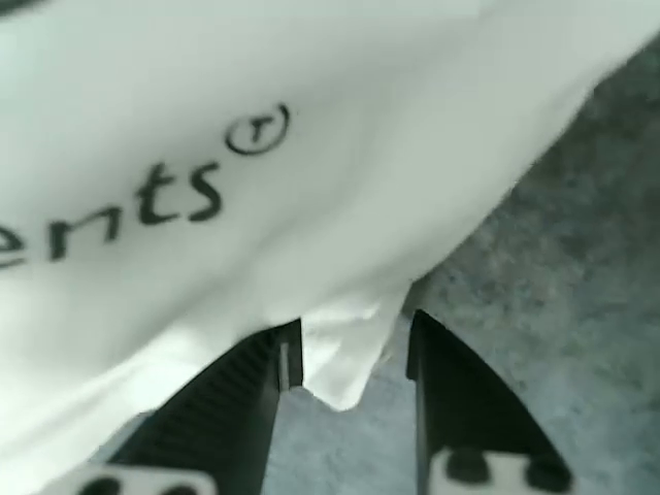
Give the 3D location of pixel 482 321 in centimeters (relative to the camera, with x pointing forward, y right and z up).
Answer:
(13.5, 4.5, -2.1)

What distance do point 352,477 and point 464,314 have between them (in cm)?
7.2

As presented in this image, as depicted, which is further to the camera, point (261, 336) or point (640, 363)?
point (640, 363)

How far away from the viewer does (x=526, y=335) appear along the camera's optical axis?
0.138 m

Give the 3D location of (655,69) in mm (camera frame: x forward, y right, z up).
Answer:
(107, 76, 41)

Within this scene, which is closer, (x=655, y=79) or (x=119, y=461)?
(x=119, y=461)

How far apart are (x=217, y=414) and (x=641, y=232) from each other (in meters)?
0.117

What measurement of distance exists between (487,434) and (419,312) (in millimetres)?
48

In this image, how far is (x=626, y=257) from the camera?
128 mm

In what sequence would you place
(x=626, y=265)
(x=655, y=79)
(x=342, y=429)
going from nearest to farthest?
(x=655, y=79) < (x=626, y=265) < (x=342, y=429)

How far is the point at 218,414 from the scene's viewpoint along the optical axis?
3.68 inches

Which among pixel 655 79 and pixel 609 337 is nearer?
pixel 655 79

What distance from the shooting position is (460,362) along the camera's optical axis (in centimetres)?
10.5

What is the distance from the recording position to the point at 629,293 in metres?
0.133

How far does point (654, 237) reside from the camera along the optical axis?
126mm

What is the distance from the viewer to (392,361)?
140 millimetres

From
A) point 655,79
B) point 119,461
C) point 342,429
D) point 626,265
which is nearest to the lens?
point 119,461

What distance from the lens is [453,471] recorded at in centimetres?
7.3

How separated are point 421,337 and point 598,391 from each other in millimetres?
74

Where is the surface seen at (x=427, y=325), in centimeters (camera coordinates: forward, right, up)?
(12.2, 2.6, -2.0)

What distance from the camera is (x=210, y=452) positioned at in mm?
85

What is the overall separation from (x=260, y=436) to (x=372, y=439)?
6.5 centimetres
